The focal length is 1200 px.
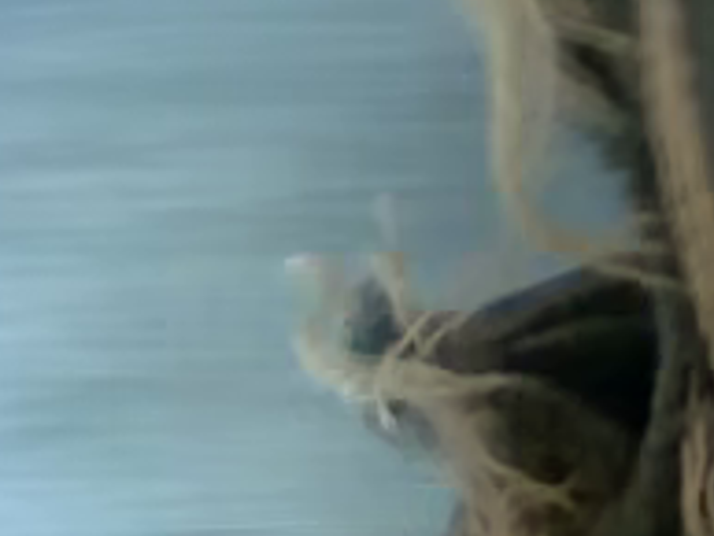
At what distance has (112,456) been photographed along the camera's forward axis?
186mm

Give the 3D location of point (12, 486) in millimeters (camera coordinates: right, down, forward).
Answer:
(-50, 33, 194)

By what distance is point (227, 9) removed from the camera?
0.513 ft

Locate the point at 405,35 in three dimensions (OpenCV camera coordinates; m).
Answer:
(0.006, -0.028, 0.149)

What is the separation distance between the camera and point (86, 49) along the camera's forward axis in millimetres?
164

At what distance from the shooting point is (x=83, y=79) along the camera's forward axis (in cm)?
16.6

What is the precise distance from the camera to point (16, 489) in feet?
0.635

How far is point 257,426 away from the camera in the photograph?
17.7cm

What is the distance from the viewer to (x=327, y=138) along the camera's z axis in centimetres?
15.8

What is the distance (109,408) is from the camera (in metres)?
0.183

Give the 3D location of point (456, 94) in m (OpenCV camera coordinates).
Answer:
(0.013, -0.021, 0.147)

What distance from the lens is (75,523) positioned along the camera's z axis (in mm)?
193
